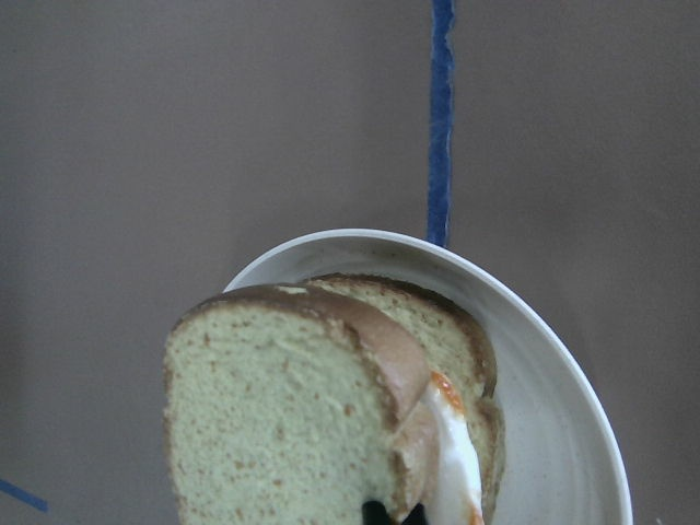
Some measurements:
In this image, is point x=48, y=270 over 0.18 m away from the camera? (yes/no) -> yes
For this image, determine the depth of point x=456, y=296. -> Its depth is about 19.9 cm.
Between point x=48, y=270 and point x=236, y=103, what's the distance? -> About 20.5 cm.
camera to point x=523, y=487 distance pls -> 20.2 cm.
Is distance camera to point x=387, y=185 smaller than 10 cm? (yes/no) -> no
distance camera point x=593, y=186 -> Estimated at 18.5 cm.
